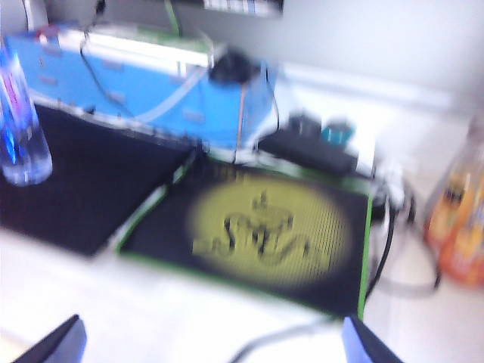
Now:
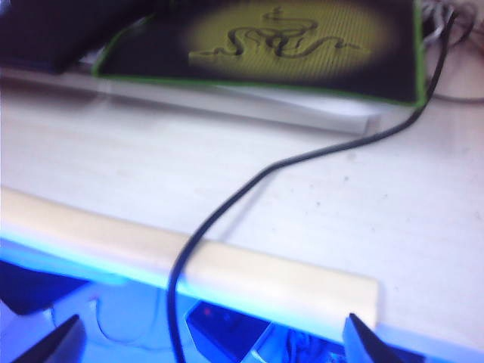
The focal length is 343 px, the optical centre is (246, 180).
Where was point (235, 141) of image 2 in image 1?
[221, 310]
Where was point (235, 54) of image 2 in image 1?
[228, 245]
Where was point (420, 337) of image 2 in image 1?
out of view
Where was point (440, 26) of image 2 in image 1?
[387, 220]
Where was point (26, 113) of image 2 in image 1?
[48, 258]
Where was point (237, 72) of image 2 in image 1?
[229, 268]
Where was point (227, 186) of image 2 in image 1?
out of view
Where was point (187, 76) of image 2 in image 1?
[190, 266]
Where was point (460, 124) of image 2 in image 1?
[396, 312]
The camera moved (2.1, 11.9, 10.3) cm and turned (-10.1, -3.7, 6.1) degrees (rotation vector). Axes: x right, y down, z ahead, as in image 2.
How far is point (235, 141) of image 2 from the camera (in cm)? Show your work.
In image 1: (221, 310)
Lens distortion: small
Without the rotation = (221, 310) rotated by (10.1, 3.7, -6.1) degrees = (254, 245)
Shift in y = 245 - 141 = 104 px
Pixels from centre = 245 - 180 = 65 px
Depth = (focal length * move down - pixels from centre * move ahead) / shift = (343 * 11.9 - 65 * 10.3) / 104 = (4081.7 - 669.5) / 104 = 3412.2 / 104 = 32.8 cm
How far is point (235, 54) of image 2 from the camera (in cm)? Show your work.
In image 1: (228, 245)
Lens distortion: small
Without the rotation = (228, 245) rotated by (10.1, 3.7, -6.1) degrees = (254, 184)
Shift in y = 184 - 54 = 130 px
Pixels from centre = 184 - 180 = 4 px
Depth = (focal length * move down - pixels from centre * move ahead) / shift = (343 * 11.9 - 4 * 10.3) / 130 = (4081.7 - 41.2) / 130 = 4040.5 / 130 = 31.1 cm
